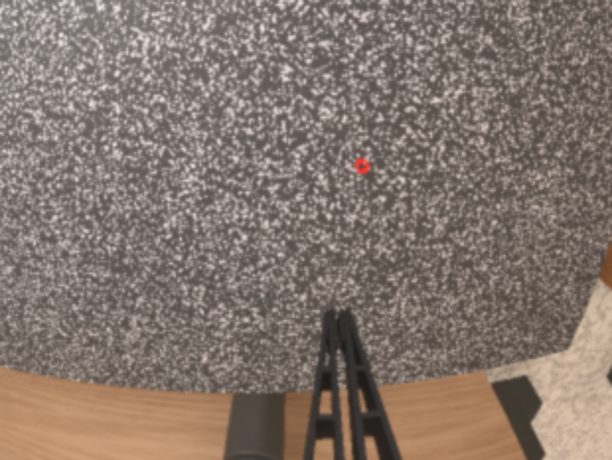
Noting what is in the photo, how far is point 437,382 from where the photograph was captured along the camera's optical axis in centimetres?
66.2

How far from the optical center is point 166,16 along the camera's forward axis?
218mm

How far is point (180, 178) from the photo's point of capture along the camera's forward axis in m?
0.274

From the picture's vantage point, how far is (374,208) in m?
0.288

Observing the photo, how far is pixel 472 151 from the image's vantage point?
26.6cm

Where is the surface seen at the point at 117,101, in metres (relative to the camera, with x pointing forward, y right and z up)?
(0.244, -0.149, 0.101)

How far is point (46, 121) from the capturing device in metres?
0.246

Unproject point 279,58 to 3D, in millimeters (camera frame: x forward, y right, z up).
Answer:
(236, -20, 122)

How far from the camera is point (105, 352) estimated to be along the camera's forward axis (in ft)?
1.183

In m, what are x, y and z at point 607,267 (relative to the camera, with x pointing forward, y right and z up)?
(0.504, 0.563, -0.071)

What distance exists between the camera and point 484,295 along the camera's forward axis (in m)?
0.330

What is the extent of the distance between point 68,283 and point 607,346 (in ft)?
9.227

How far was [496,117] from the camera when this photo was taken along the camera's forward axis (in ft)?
0.832
